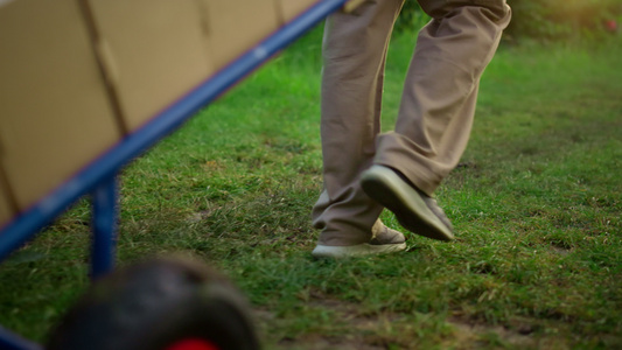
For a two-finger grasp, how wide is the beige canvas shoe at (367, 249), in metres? 0.09 meters
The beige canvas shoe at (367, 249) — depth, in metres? 2.91 meters
